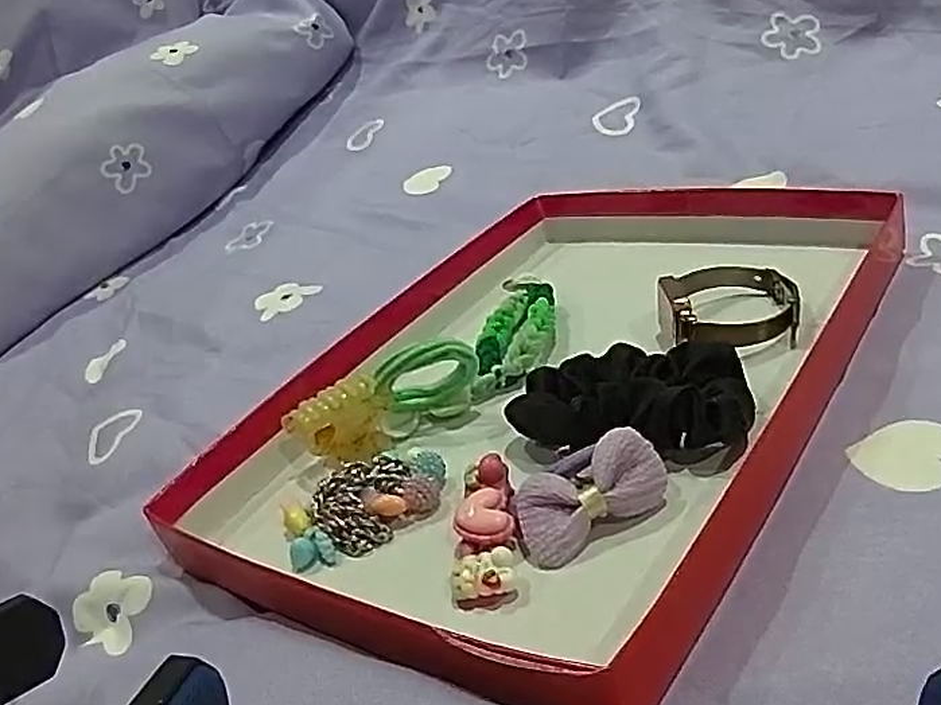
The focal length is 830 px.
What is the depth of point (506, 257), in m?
0.45
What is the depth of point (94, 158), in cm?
59.2
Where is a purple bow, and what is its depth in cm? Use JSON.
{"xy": [619, 475], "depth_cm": 25.2}
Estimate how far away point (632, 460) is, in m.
0.25
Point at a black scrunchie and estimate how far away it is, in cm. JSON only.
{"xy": [687, 396], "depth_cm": 26.8}
